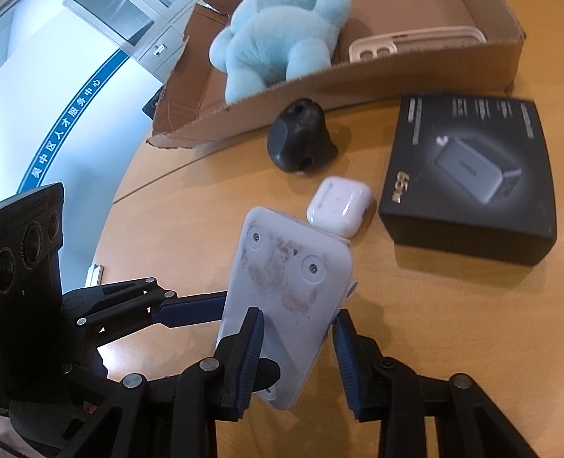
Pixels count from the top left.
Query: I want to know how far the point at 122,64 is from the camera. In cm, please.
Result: 121.2 cm
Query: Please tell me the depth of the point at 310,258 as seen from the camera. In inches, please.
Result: 4.0 in
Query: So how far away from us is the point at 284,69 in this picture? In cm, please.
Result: 22.1 cm
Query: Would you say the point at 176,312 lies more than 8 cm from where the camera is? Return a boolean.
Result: true
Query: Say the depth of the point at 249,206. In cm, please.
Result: 27.0 cm
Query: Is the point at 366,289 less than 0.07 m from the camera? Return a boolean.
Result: false
